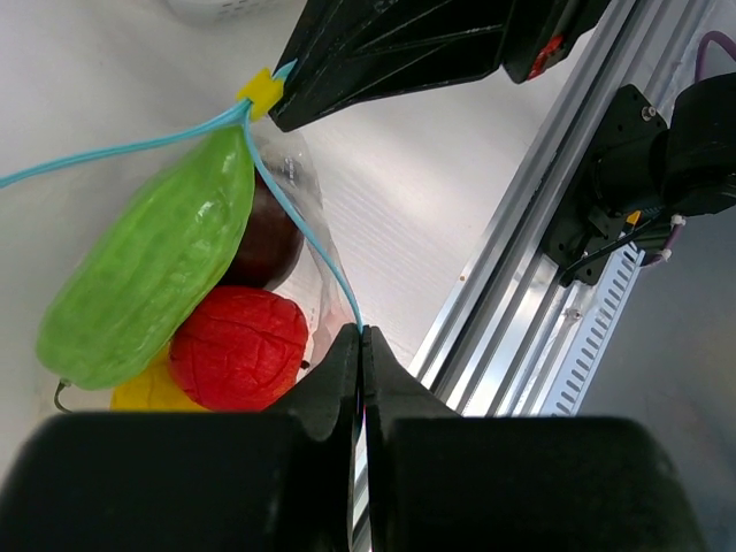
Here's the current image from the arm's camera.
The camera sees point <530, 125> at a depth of 39.8 centimetres.
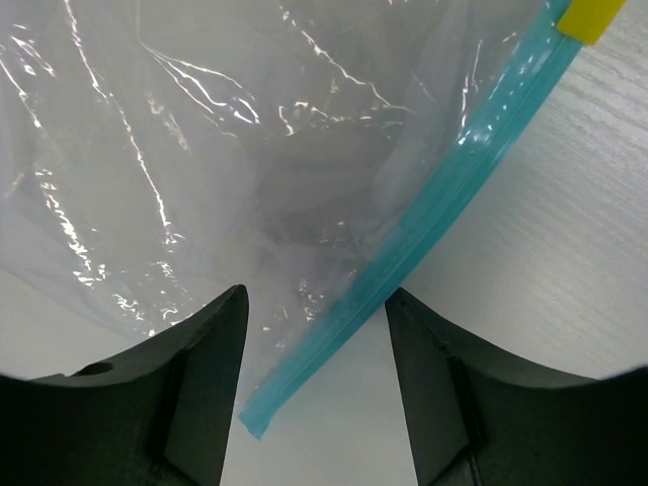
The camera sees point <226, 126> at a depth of 14.8 centimetres.
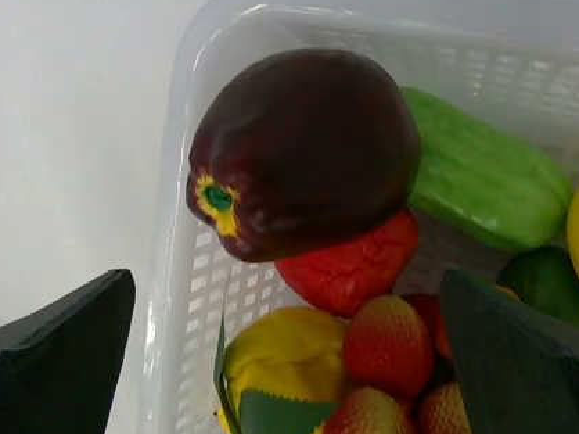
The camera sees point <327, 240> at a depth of 18.5 centimetres.
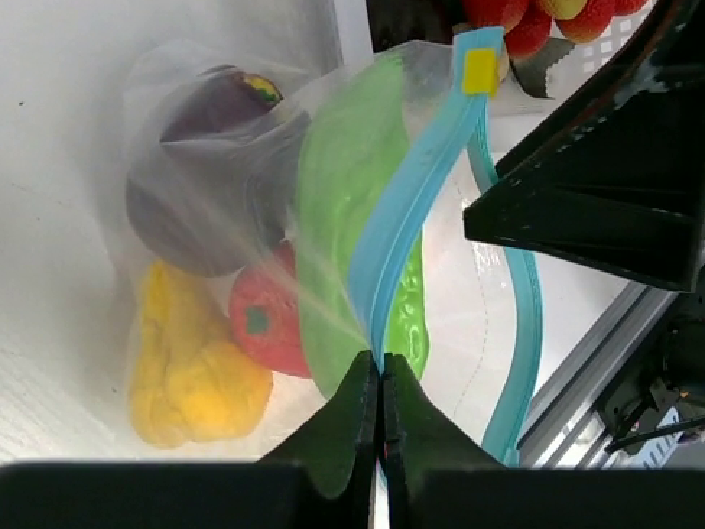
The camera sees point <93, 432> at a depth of 29.3 centimetres.
